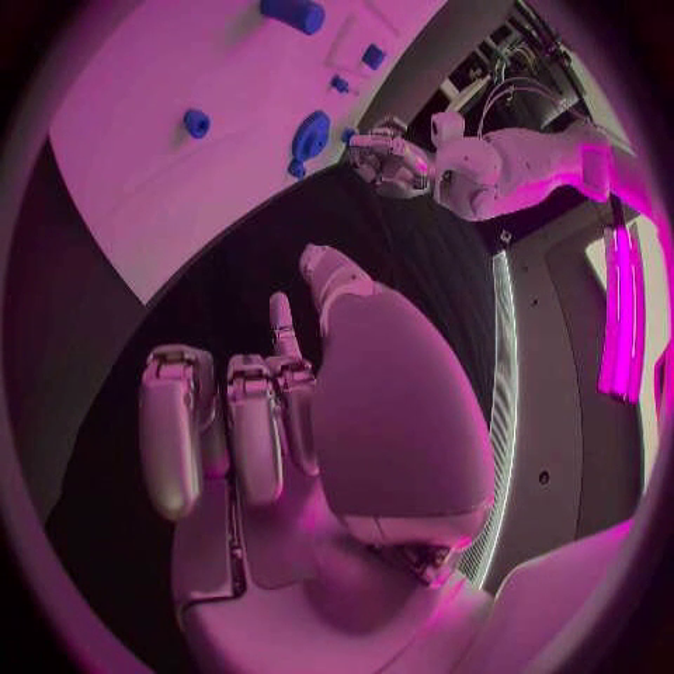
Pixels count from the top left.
* **camera-to-point 197,211 distance:** 14 cm.
* **camera-to-point 457,261 distance:** 117 cm.
* **camera-to-point 341,146 distance:** 29 cm.
